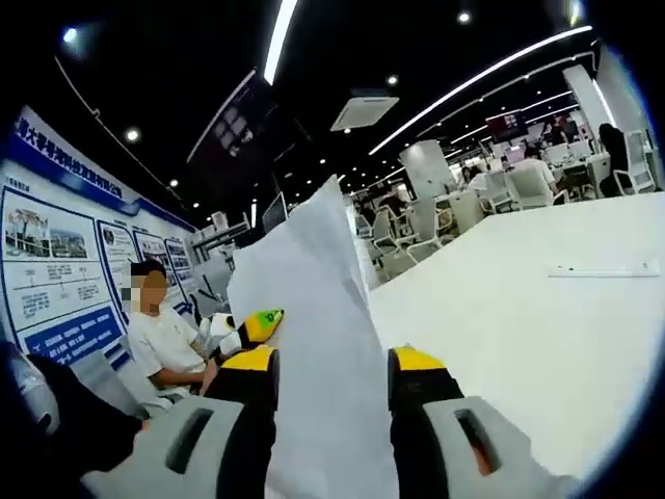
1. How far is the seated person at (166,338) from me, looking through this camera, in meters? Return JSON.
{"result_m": 0.789}
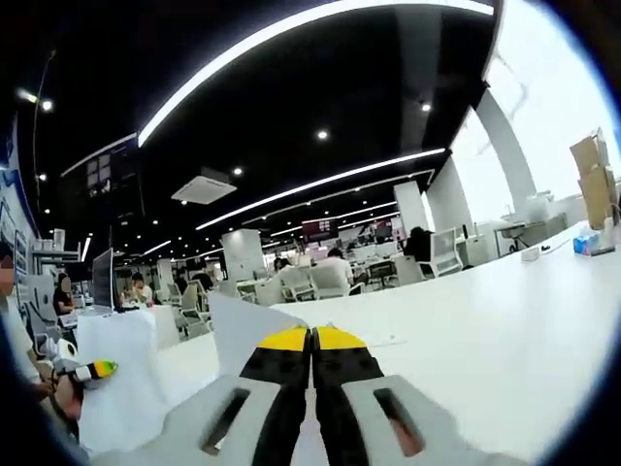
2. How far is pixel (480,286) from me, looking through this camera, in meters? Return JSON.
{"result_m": 0.508}
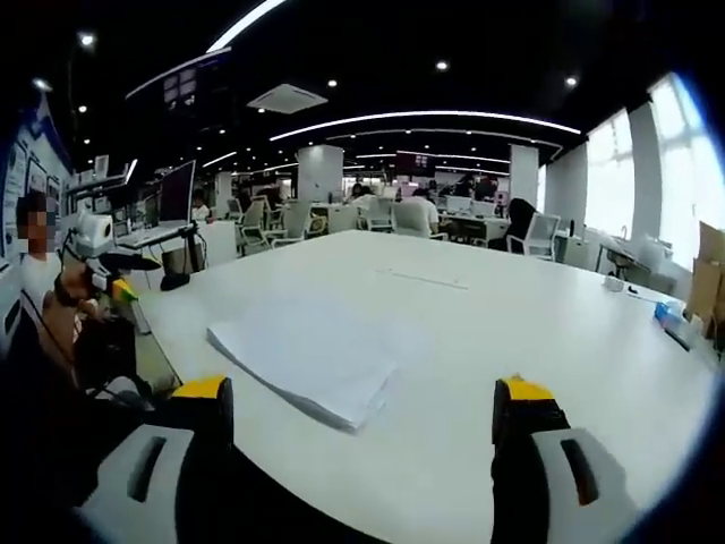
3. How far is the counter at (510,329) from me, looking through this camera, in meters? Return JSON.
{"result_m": 0.385}
